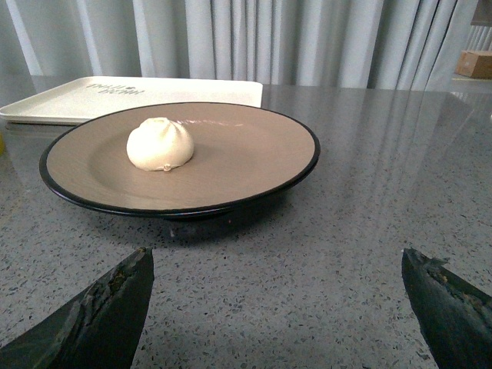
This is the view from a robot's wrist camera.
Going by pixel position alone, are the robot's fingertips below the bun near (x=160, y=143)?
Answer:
Yes.
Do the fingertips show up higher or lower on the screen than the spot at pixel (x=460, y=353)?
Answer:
Higher.
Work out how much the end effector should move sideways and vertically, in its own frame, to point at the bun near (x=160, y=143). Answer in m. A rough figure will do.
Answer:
Left 0.08 m, then down 0.02 m.
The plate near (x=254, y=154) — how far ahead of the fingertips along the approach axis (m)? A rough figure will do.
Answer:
0.19 m.
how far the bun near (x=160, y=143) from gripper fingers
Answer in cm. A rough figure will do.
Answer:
18 cm.
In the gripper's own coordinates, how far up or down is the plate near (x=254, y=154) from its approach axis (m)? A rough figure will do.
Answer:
Down 0.05 m.
